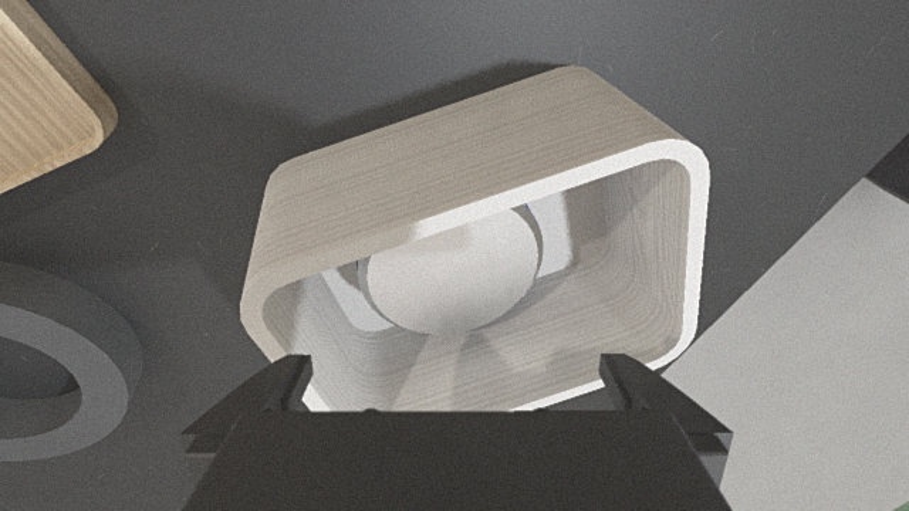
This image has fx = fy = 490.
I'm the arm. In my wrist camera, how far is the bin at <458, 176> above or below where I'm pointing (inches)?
2.0 inches up.
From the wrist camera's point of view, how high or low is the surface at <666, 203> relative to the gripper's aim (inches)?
1.4 inches up.
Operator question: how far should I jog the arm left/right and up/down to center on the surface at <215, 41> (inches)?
3.5 inches left; 3.7 inches up.
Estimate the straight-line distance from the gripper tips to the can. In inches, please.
2.8 inches.
